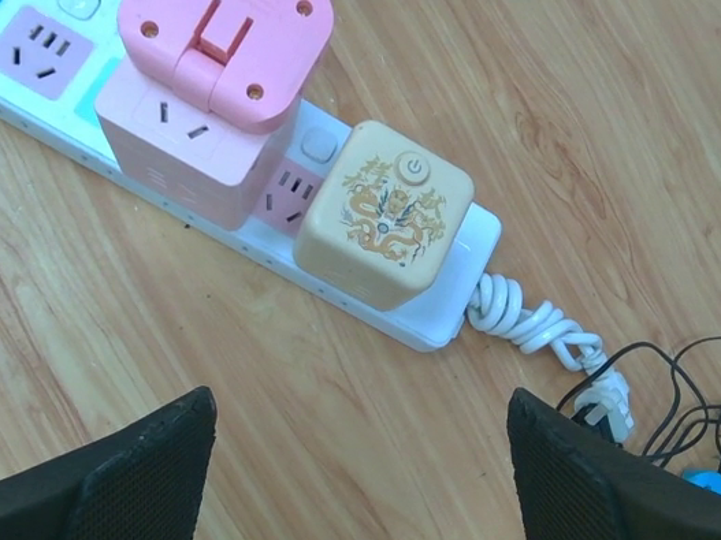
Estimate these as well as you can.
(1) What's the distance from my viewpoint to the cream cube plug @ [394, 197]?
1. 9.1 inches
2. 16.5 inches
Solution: 1
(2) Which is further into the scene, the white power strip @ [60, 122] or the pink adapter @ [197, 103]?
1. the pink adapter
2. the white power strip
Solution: 2
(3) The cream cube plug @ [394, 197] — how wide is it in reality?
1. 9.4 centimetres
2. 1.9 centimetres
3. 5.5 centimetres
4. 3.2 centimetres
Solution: 3
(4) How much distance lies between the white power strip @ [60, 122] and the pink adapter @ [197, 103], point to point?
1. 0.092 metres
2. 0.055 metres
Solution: 1
